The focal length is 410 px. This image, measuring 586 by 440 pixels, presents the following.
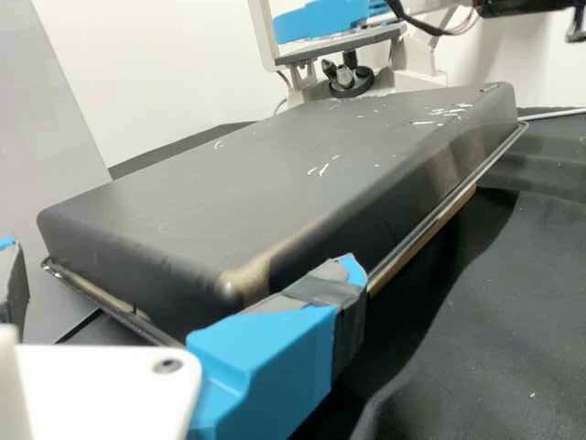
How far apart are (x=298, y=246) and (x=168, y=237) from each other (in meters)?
0.08

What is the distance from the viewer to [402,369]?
0.25m

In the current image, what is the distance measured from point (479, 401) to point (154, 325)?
0.18m

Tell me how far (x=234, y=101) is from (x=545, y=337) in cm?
96.7

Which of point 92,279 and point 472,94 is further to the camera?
point 472,94

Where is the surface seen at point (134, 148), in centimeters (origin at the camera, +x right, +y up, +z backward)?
(-38.2, 17.8, -100.2)

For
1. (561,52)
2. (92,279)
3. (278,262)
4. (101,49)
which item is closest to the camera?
(278,262)

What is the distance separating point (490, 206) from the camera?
0.39 metres

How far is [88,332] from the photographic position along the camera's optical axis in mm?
368

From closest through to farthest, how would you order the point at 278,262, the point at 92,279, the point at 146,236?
the point at 278,262
the point at 146,236
the point at 92,279

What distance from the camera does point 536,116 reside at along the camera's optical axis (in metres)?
0.56

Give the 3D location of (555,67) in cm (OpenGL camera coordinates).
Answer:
(37.6, 21.9, -59.2)

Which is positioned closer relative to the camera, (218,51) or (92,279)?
(92,279)

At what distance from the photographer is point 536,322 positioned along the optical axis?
0.25m

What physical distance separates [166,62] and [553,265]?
979 mm

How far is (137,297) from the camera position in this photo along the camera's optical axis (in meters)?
0.23

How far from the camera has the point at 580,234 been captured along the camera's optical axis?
318 mm

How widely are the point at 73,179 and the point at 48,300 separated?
0.354 ft

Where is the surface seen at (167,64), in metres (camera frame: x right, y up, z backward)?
(-0.308, 0.390, -1.027)

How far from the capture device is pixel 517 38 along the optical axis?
2.012 ft

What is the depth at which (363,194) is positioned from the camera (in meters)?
0.22

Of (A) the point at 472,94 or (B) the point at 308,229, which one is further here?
(A) the point at 472,94

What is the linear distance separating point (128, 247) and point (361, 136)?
7.32 inches
